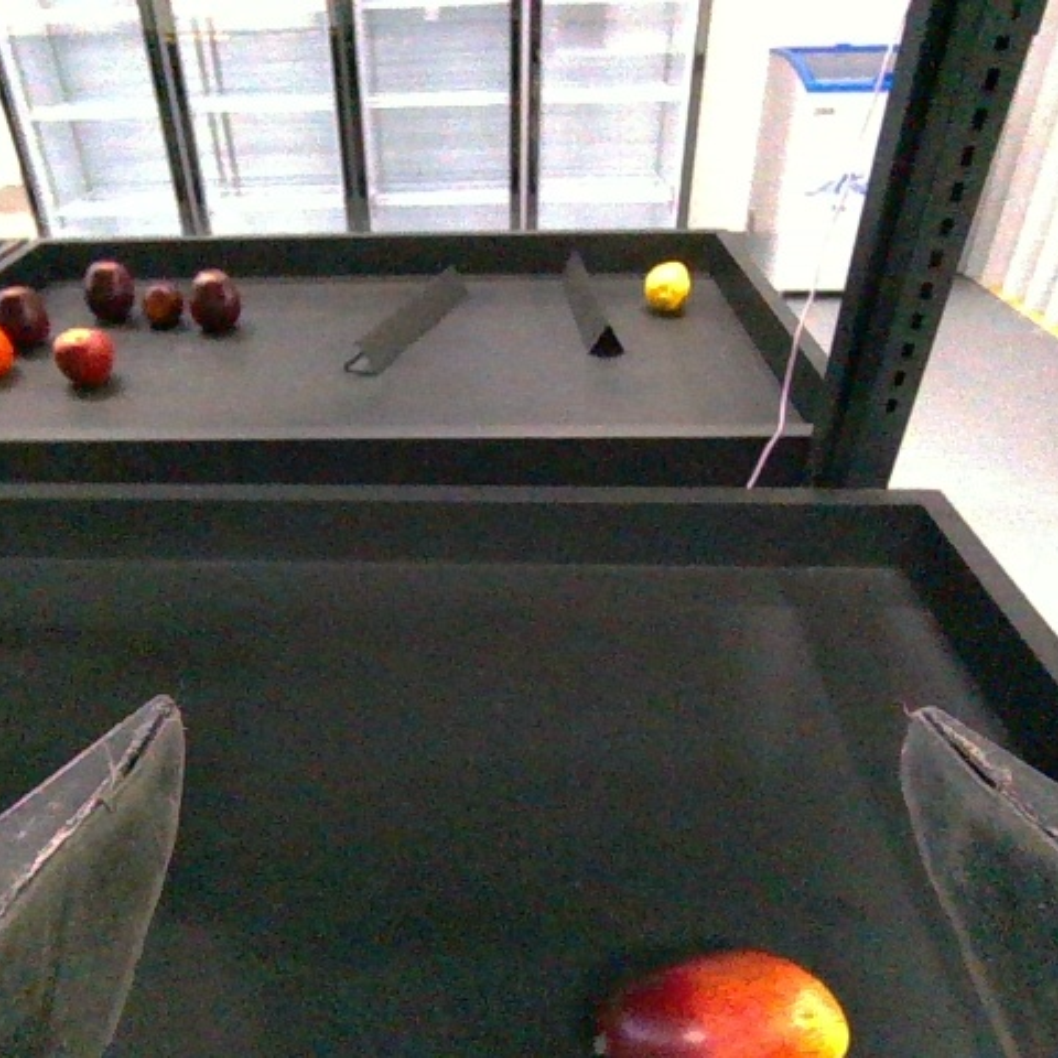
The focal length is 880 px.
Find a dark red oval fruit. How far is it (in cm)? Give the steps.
Location: (724, 1012)
Opposite edges: (600, 1002), (838, 1002)
Size in pixels = 838 - 600 = 238 px
Physical size ≈ 11.0 cm
Distance = focal length × physical size / size in pixels = 880 × 11.0 / 238 = 40.7 cm
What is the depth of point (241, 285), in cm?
137.8
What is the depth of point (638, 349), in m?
1.152
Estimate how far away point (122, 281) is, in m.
1.216
